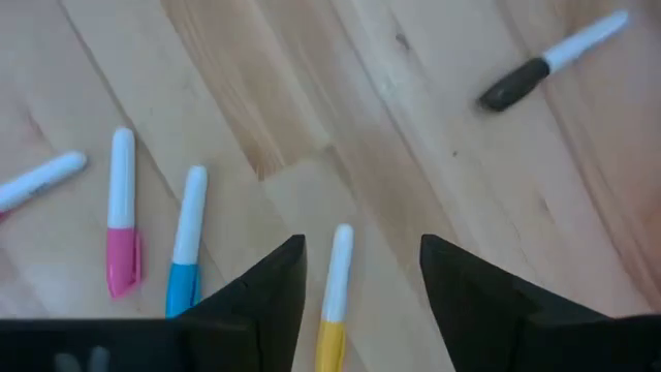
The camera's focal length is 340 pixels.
Distance (the point at <544, 296>, the point at <65, 48>) (centimeters): 23
which farther the point at <544, 296> or the point at <570, 76>: point at <570, 76>
camera range to the point at <325, 161> (centimeters): 18
the point at <25, 228> camera range (centimeters): 17
